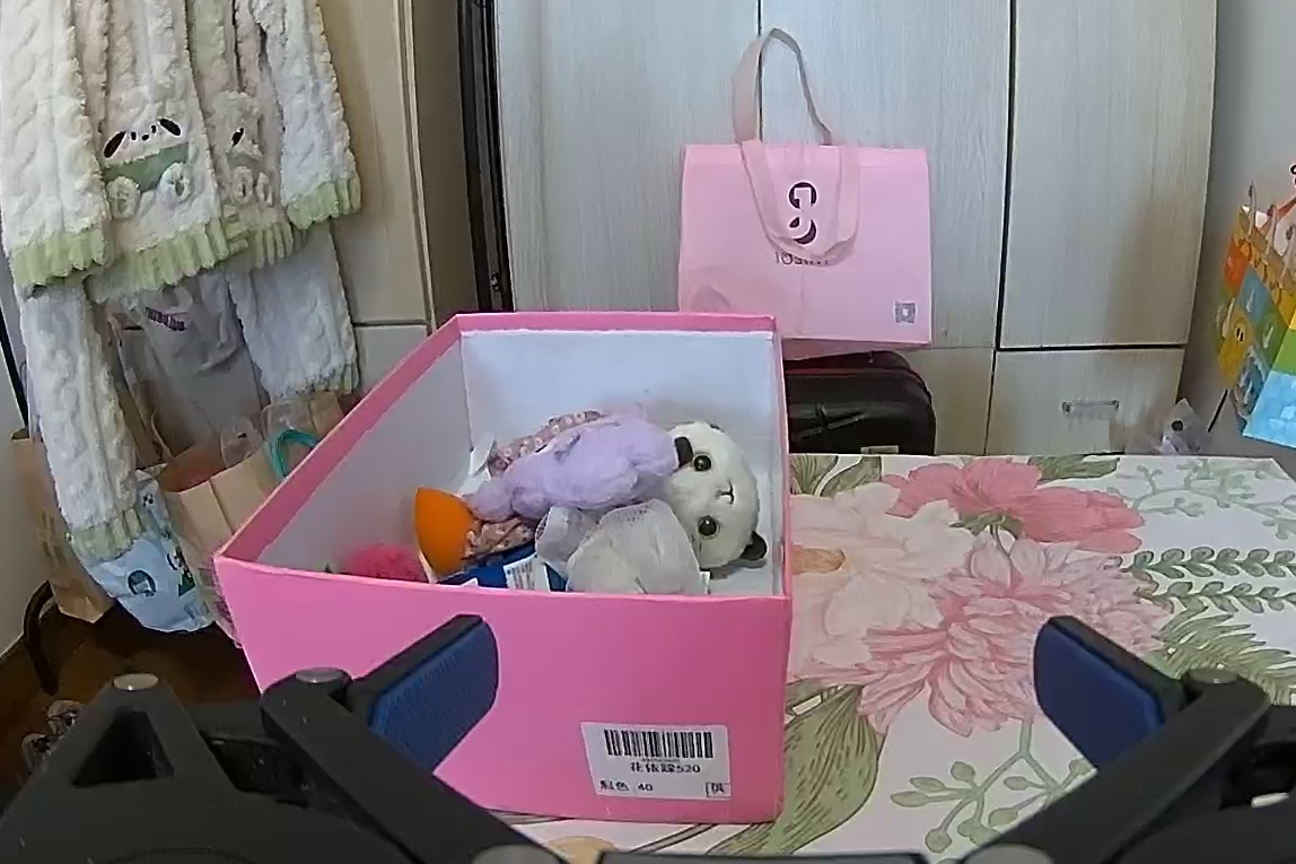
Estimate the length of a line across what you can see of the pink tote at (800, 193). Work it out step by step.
True size ≈ 31.0 cm
Endpoints: (682, 193), (928, 193)
Size in the image = 928 - 682 = 246 px
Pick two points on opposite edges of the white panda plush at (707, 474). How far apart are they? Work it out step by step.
True size ≈ 7.5 cm
Endpoints: (699, 422), (723, 567)
Size in the image = √((723 - 699)² + (567 - 422)²) = 147 px
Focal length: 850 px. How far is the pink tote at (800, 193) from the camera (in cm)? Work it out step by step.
Distance = focal length × true size / size in the image = 850 × 31.0 / 246 = 107.1 cm
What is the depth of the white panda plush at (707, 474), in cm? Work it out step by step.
Distance = focal length × true size / size in the image = 850 × 7.5 / 147 = 43.4 cm
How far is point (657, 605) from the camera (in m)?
0.247
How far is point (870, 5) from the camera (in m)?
1.014
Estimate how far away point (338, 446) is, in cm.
34.7
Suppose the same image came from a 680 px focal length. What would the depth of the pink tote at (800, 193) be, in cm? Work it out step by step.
Distance = focal length × true size / size in the image = 680 × 31.0 / 246 = 85.7 cm
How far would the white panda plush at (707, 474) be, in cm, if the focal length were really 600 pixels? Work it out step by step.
Distance = focal length × true size / size in the image = 600 × 7.5 / 147 = 30.6 cm
